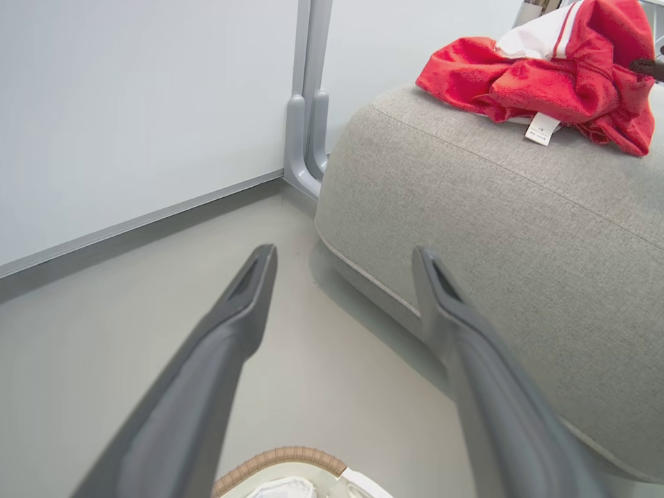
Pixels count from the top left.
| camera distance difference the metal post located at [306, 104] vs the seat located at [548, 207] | 15 inches. |
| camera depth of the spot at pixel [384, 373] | 20 inches. |
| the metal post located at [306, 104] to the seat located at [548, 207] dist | 21 inches. |
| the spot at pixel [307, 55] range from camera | 25 inches. |
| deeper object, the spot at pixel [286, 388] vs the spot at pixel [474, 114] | The spot at pixel [286, 388]. |
